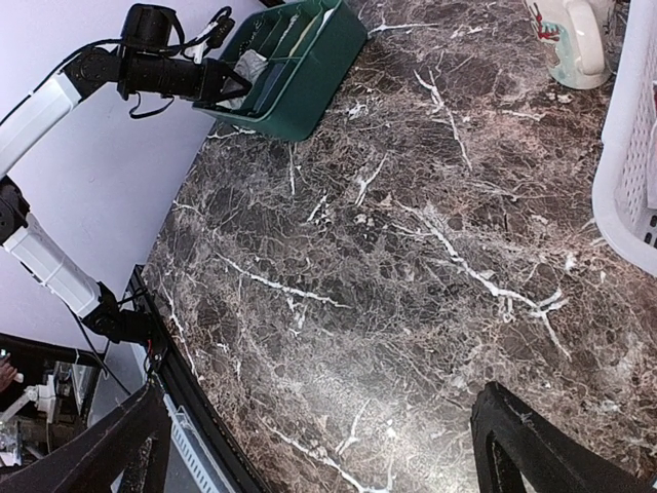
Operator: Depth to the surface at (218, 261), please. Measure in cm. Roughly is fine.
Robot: Roughly 55 cm.
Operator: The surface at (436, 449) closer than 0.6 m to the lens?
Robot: Yes
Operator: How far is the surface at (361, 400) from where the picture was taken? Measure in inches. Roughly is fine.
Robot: I'd say 13 in.
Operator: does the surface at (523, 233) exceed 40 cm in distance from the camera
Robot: No
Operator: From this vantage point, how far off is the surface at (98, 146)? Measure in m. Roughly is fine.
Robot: Around 0.63 m.
